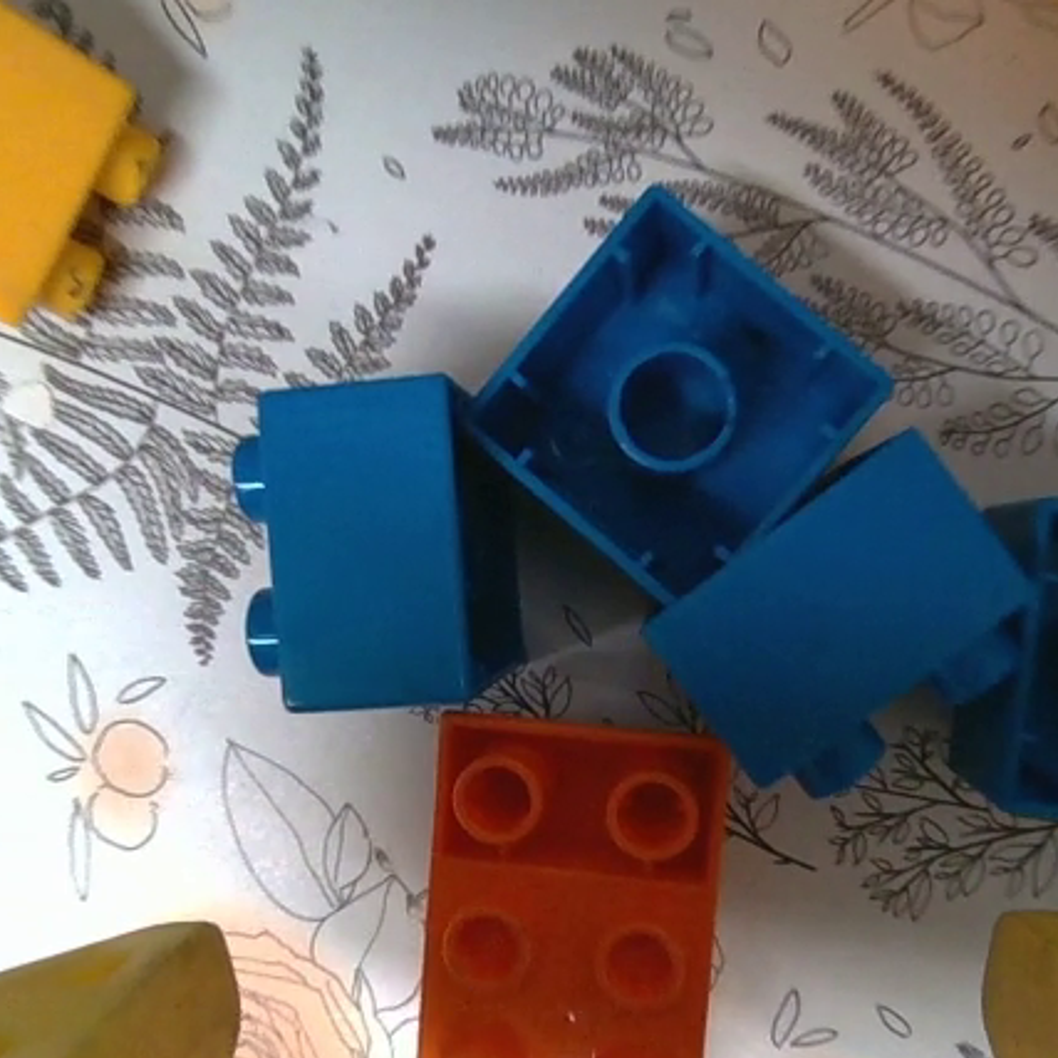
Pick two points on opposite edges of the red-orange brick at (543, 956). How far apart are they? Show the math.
Real size ≈ 3.1 cm
Opposite edges: (424, 949), (713, 968)
Apparent size = √((713 - 424)² + (968 - 949)²) = 290 px
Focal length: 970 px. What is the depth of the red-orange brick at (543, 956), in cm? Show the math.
Depth = focal length × real size / apparent size = 970 × 3.1 / 290 = 10.4 cm
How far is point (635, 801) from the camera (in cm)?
10.3
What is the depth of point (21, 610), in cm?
12.8
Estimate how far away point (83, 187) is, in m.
0.111
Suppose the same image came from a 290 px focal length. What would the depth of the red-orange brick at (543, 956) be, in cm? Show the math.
Depth = focal length × real size / apparent size = 290 × 3.1 / 290 = 3.1 cm
